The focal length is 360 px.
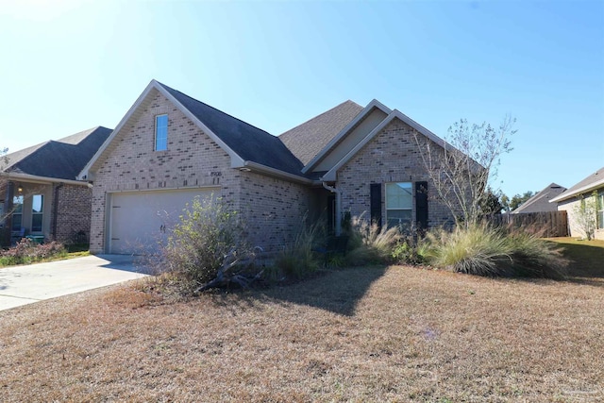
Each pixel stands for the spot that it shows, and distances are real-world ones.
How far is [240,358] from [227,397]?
80cm

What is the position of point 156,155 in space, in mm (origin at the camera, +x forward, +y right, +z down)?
(12398, -5007, -1588)

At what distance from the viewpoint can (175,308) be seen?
574cm

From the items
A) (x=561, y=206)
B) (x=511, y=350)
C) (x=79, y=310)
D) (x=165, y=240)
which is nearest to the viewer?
(x=511, y=350)

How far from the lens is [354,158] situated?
1309cm

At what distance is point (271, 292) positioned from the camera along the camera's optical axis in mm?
6750

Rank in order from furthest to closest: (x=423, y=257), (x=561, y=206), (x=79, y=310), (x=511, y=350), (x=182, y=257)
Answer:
(x=561, y=206), (x=423, y=257), (x=182, y=257), (x=79, y=310), (x=511, y=350)

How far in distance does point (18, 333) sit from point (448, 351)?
208 inches

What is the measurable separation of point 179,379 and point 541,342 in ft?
13.0

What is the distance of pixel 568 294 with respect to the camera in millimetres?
6590

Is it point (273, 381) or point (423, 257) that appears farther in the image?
point (423, 257)

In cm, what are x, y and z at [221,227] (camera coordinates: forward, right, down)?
(724, -162, 53)

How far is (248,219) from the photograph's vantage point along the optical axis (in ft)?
36.9

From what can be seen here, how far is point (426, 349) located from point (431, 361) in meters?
0.31

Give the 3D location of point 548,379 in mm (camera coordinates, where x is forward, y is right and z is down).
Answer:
(3230, 2208, 1596)

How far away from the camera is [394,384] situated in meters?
3.16

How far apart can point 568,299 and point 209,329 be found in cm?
598

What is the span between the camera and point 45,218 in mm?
17359

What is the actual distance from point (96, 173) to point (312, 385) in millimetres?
13076

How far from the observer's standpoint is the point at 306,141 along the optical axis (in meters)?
17.9

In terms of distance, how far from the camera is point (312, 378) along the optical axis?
3.29 m

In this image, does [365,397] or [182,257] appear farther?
[182,257]

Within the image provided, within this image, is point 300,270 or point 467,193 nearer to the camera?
point 300,270
